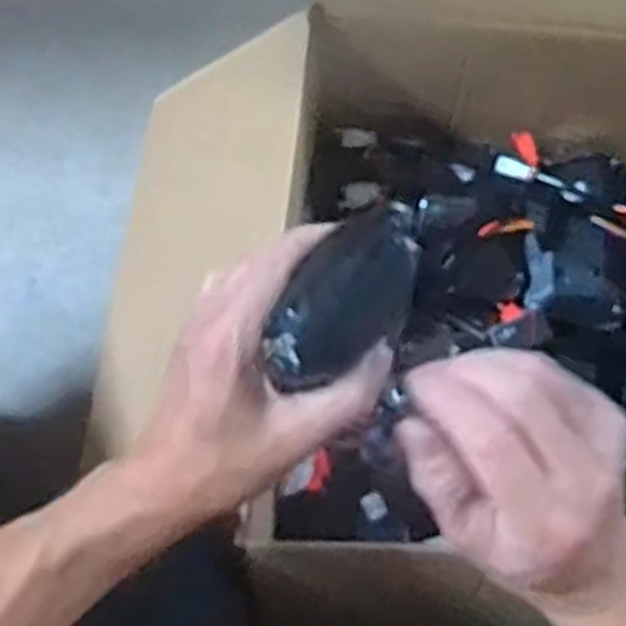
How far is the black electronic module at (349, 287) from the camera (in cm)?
41.7
